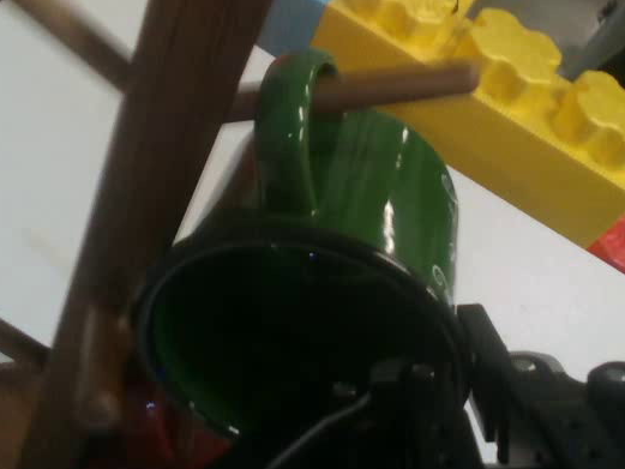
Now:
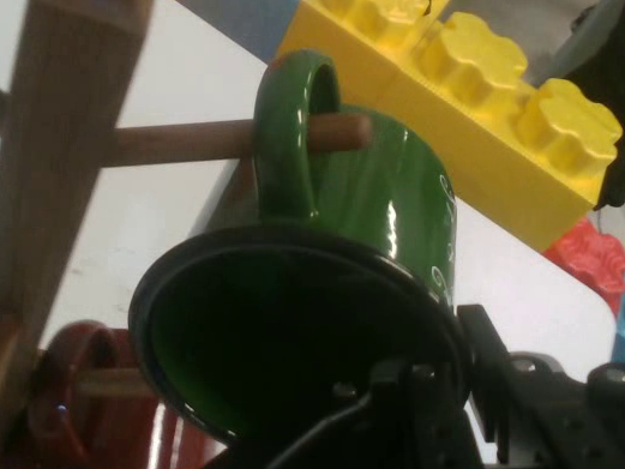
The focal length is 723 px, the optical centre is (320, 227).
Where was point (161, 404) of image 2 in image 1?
hidden
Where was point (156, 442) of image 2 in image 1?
hidden
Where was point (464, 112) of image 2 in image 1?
[499, 109]
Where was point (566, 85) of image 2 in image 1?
[603, 77]
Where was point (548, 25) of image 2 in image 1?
[577, 17]
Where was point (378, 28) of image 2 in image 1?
[406, 29]
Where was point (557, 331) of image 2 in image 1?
[610, 332]
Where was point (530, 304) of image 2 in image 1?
[581, 304]
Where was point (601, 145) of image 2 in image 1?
out of view
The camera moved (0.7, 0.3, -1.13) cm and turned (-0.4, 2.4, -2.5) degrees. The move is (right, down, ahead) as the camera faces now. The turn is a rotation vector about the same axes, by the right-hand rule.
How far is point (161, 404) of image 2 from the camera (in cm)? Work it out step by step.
In image 1: hidden, so can't triangulate
Depth ≈ 29.9 cm
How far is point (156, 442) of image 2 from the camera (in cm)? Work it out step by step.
In image 1: hidden, so can't triangulate
Depth ≈ 28.6 cm
